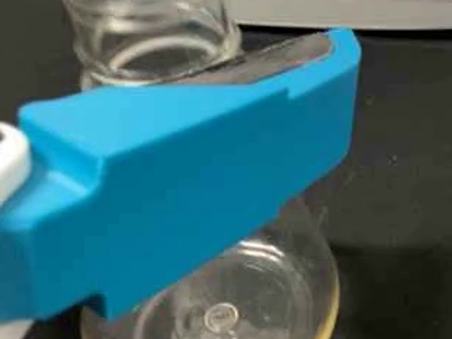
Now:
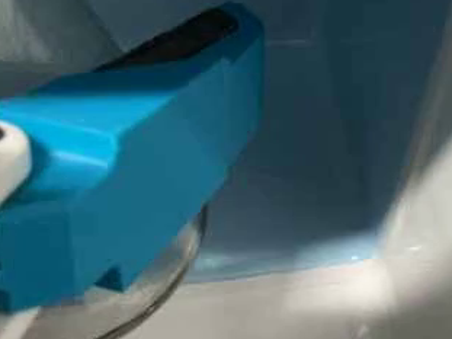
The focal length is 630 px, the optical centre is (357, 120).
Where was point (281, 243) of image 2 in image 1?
out of view
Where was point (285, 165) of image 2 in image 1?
out of view
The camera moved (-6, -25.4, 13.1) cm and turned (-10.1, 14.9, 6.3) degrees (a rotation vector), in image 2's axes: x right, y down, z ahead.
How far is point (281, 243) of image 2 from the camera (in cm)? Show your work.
In image 1: out of view, so can't triangulate
Estimated depth: about 25.5 cm
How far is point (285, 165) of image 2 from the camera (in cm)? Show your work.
In image 1: out of view, so can't triangulate
Estimated depth: about 27.9 cm
